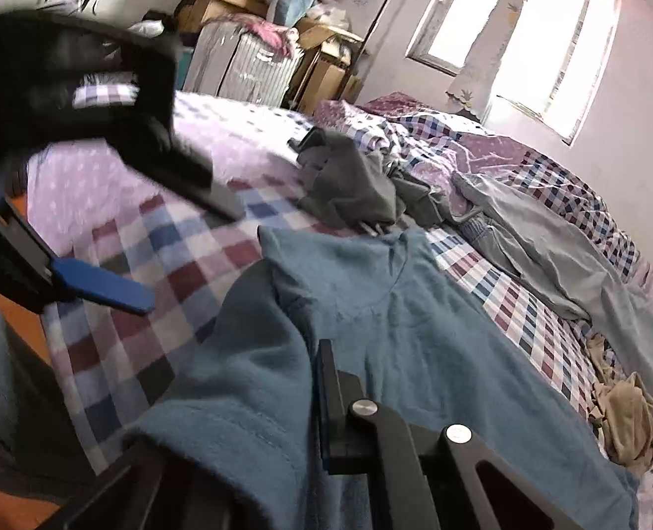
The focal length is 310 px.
Input: Point to the suitcase.
Output: (244, 60)
Input: camera to the surface at (211, 152) distance pls
In centimeters, please. Digits only.
Output: 33.5
Input: Locate a checked bed cover with one point.
Output: (139, 322)
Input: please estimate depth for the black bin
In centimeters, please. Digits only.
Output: No black bin visible.
